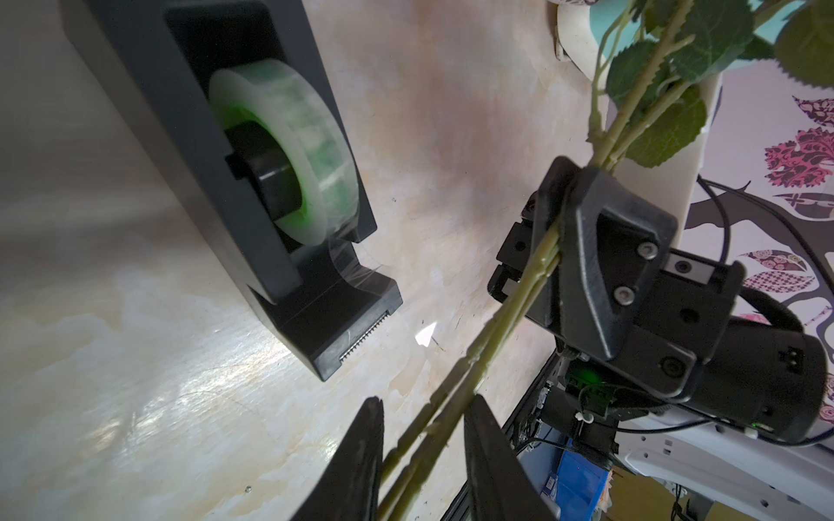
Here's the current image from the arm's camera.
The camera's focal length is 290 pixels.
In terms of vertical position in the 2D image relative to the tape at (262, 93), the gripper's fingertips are further down.
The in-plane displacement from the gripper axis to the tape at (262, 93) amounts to 3.7 cm to the left and 8.8 cm up.
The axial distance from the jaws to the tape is 1.4 cm.
